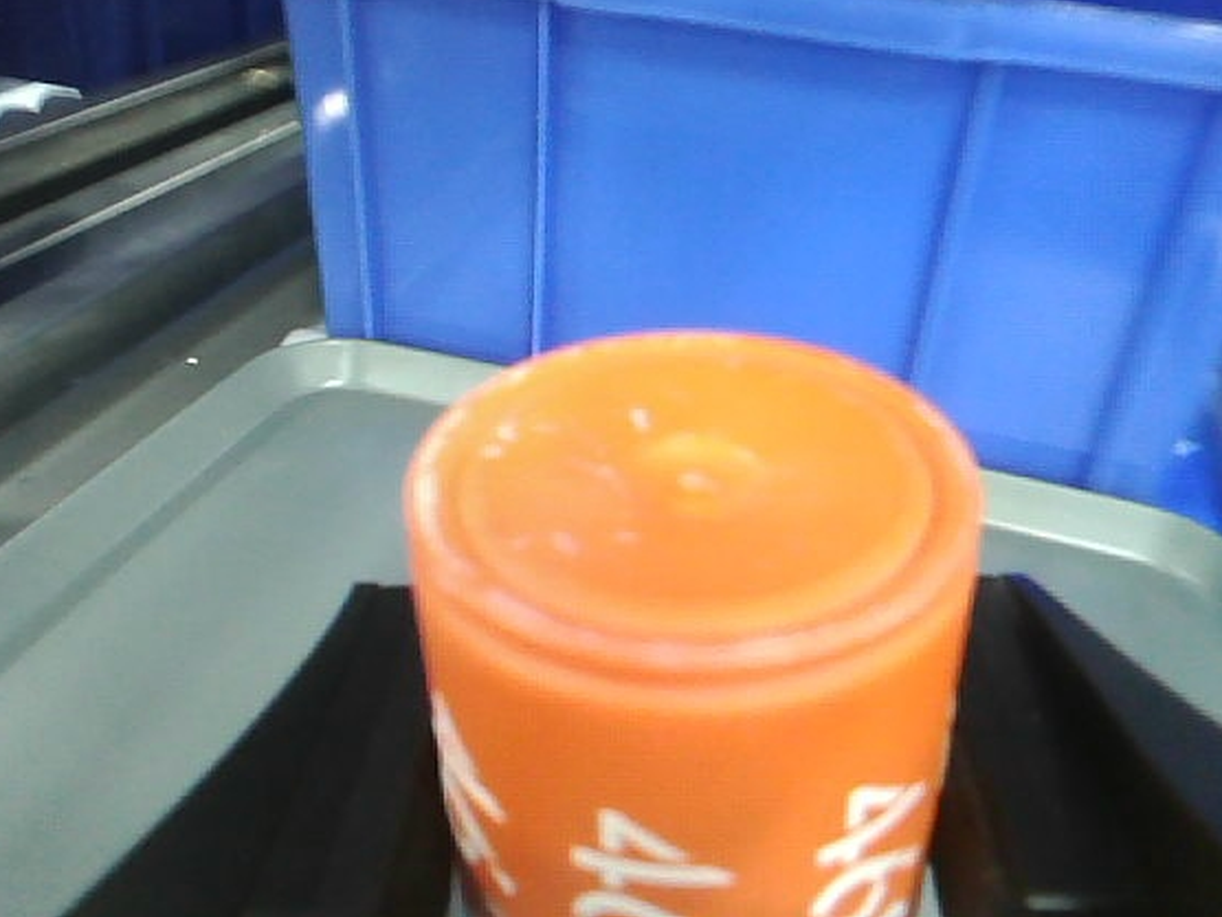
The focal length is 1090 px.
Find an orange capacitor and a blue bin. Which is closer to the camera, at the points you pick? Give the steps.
Orange capacitor: at (697, 568), depth ≈ 7.7 cm
Blue bin: at (809, 152), depth ≈ 34.7 cm
Depths: 7.7 < 34.7
Closer: orange capacitor
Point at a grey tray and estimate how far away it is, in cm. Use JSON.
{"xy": [174, 526], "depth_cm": 33.3}
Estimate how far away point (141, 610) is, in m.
0.30
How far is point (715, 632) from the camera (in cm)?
7.2
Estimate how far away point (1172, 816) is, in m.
0.07
